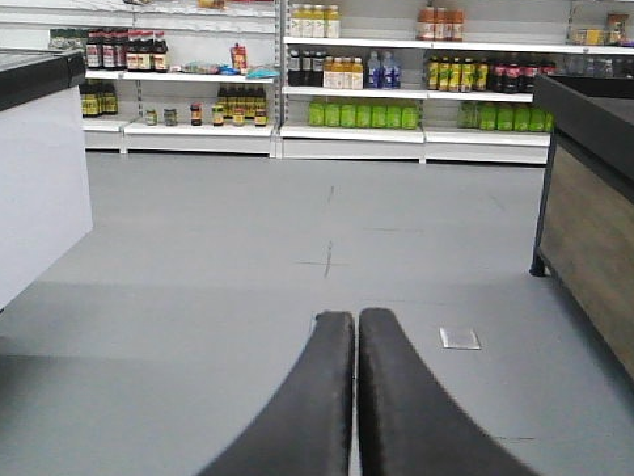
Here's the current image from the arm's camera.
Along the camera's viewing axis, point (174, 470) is 150 cm out.
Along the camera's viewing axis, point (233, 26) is 410 cm out.
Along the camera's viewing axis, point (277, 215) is 305 cm out.
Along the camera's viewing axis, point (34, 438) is 159 cm out.
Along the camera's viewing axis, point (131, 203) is 318 cm out.
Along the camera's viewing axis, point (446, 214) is 311 cm out.
